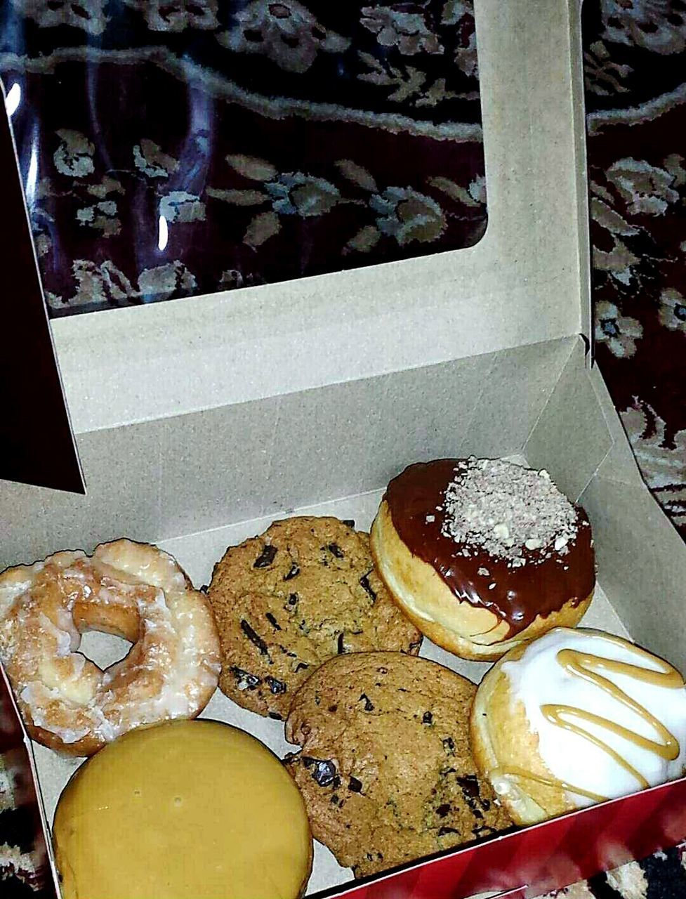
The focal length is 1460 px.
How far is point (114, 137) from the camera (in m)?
0.53
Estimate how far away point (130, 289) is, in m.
0.54
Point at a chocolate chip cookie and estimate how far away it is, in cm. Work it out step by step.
Location: (388, 760)
Edges: (338, 658), (433, 850)
Size in the image = √((433 - 338)² + (850 - 658)²) = 214 px
True size ≈ 8.0 cm
Depth = focal length · true size / size in the image = 1460 · 8.0 / 214 = 54.6 cm
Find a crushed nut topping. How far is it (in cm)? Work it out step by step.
Location: (508, 513)
Edges: (445, 491), (574, 534)
Size in the image = √((574 - 445)² + (534 - 491)²) = 136 px
True size ≈ 5.4 cm
Depth = focal length · true size / size in the image = 1460 · 5.4 / 136 = 58.0 cm
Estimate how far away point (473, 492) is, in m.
0.58
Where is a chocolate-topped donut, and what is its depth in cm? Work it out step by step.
Location: (483, 553)
Edges: (377, 515), (590, 594)
Size in the image = √((590 - 377)² + (594 - 515)²) = 227 px
True size ≈ 8.9 cm
Depth = focal length · true size / size in the image = 1460 · 8.9 / 227 = 57.2 cm
